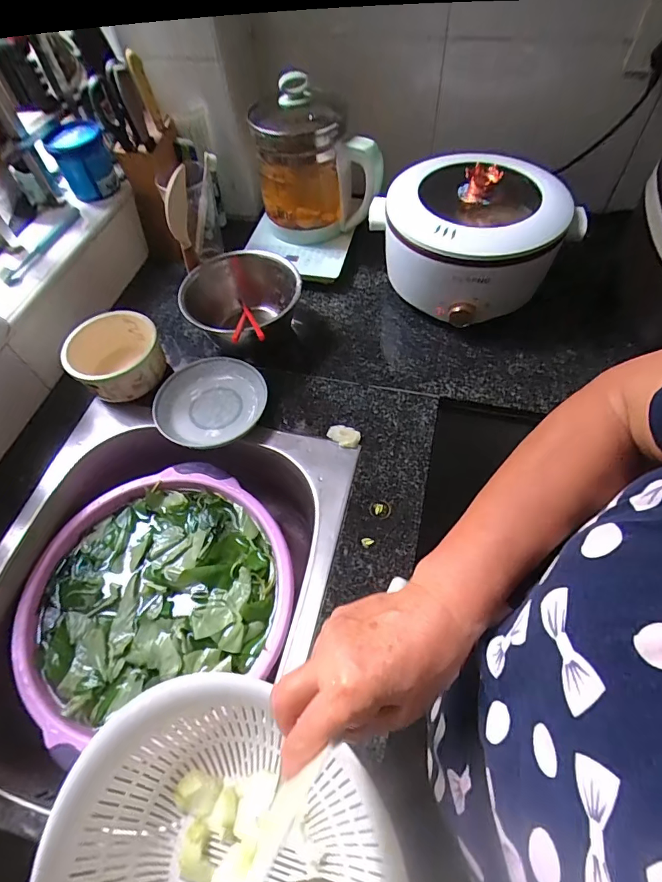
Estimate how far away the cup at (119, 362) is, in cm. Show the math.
Endpoints: (60, 357), (166, 357)
True size ≈ 15.3 cm
Size in pixels = 166 − 60 = 106 px
Focal length ≈ 440 px
Depth = focal length × true size ÷ size in pixels = 440 × 15.3 ÷ 106 = 63.5 cm
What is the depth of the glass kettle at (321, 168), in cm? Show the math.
Endpoints: (297, 69), (297, 245)
True size ≈ 28.1 cm
Size in pixels = 245 − 69 = 176 px
Depth = focal length × true size ÷ size in pixels = 440 × 28.1 ÷ 176 = 70.2 cm
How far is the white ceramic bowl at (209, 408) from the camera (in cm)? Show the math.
Endpoints: (153, 402), (267, 402)
True size ≈ 15.8 cm
Size in pixels = 267 − 153 = 114 px
Depth = focal length × true size ÷ size in pixels = 440 × 15.8 ÷ 114 = 61.0 cm
